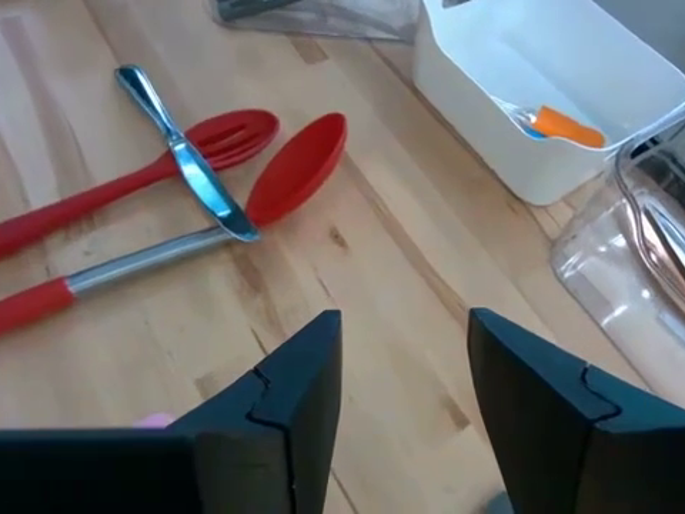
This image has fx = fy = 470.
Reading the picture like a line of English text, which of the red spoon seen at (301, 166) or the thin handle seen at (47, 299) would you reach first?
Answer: the thin handle
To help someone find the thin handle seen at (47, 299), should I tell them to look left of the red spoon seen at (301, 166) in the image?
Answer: yes
